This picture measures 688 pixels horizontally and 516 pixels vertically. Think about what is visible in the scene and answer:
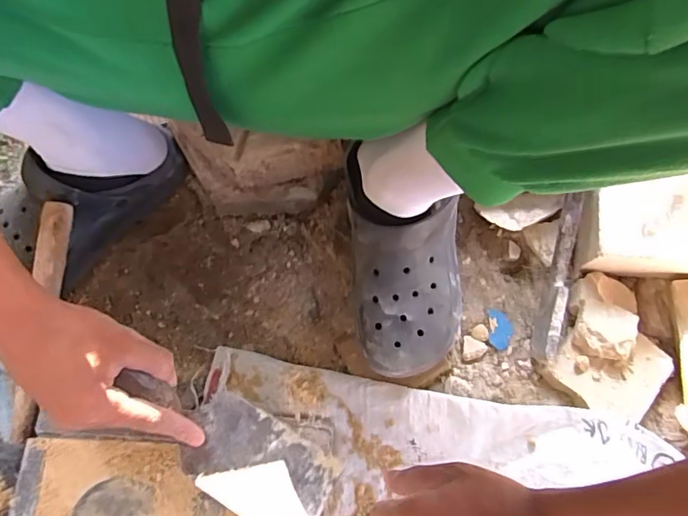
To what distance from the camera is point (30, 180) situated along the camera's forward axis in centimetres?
51.6

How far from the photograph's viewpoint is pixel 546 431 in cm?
49.3

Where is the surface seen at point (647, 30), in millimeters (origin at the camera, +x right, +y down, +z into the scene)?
(96, -72, 156)

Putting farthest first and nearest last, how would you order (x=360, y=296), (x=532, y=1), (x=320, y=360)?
(x=320, y=360) > (x=360, y=296) > (x=532, y=1)

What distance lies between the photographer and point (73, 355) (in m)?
0.34

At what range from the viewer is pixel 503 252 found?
57.3 cm

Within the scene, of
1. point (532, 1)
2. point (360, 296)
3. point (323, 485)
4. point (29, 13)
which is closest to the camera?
point (532, 1)

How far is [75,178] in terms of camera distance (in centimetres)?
50.8

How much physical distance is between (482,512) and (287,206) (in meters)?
0.39

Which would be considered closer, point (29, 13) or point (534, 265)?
point (29, 13)

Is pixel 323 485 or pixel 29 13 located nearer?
pixel 29 13

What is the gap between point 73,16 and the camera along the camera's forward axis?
32.5cm

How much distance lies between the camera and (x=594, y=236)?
0.51m

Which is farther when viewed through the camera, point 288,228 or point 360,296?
point 288,228

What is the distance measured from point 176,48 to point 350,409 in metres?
0.37

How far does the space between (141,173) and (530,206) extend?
0.43 m

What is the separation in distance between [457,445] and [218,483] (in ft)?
0.78

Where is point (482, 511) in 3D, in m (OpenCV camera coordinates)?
(0.077, 0.141, 0.278)

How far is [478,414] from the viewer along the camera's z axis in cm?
49.2

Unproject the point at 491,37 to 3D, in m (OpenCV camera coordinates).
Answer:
(0.067, -0.100, 0.226)

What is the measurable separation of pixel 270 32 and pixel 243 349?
1.156 ft

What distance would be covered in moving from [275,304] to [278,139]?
0.601ft

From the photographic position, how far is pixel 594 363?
0.51 m
